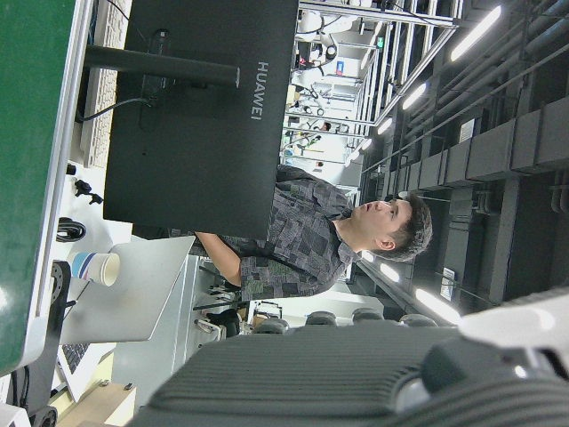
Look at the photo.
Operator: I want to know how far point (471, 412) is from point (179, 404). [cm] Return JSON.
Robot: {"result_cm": 5.1}
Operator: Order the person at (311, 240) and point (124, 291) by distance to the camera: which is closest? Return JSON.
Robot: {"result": "point (124, 291)"}
